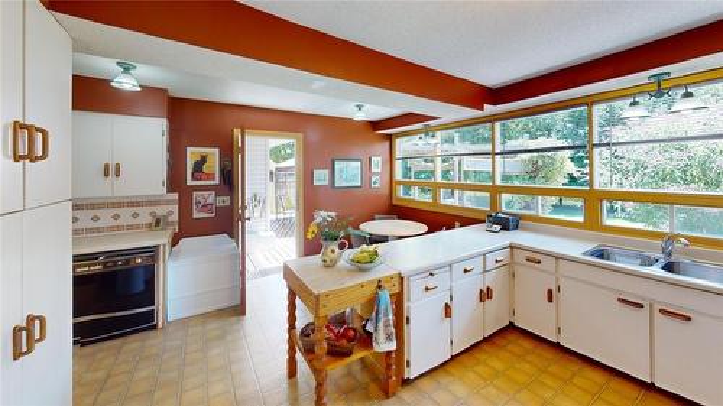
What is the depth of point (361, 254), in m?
2.027
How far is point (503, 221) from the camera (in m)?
3.242
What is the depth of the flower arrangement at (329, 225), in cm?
213.5
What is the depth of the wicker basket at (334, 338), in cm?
188.4
